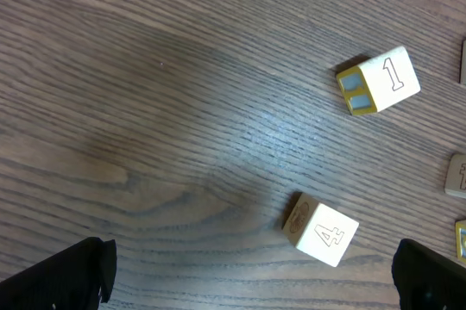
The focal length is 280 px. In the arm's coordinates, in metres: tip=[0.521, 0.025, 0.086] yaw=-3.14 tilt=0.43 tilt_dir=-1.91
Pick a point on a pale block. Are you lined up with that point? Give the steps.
Pale block: pixel (320, 229)
Spot straight below the gripper: (221, 201)
Error right in the picture ≈ 0.055 m
Error up in the picture ≈ -0.011 m
Picture right, in the arm's axes = (cos(yaw), sin(yaw)) = (cos(-3.14), sin(-3.14)) = (-1.000, -0.002)
Picture up, in the arm's axes = (-sin(yaw), cos(yaw)) = (0.002, -1.000)
Move = error right × picture right + error up × picture up = 0.055 × (-1.000, -0.002) + (-0.011) × (0.002, -1.000) = (-0.055, 0.011) m
Target = tip + move = (0.521, 0.025) + (-0.055, 0.011) = (0.466, 0.036) m
Distance to move = √((-0.055)² + 0.011²) = 0.056 m
Lined up (within 0.02 m)? 0.056 ≥ 0.02, so no
